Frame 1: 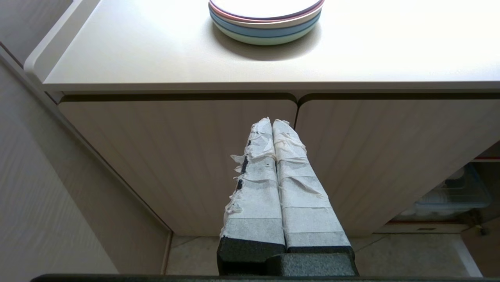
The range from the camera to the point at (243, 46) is 43cm.
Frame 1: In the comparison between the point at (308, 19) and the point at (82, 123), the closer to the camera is the point at (308, 19).
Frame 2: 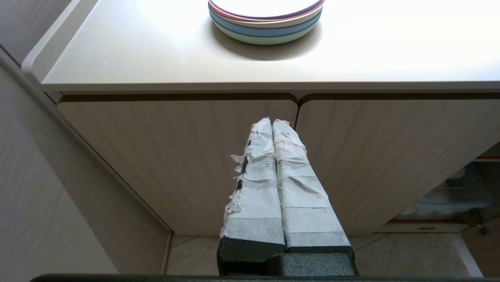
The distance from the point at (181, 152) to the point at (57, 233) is 30cm.
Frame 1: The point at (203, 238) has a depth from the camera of 115cm.
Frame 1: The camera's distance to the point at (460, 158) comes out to 54cm.
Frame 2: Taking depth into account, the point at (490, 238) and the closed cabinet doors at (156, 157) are 120cm apart.
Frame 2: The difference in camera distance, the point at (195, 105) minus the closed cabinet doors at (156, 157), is -14cm.
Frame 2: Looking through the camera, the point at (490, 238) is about 92cm away.
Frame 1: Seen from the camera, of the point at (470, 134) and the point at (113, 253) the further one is the point at (113, 253).
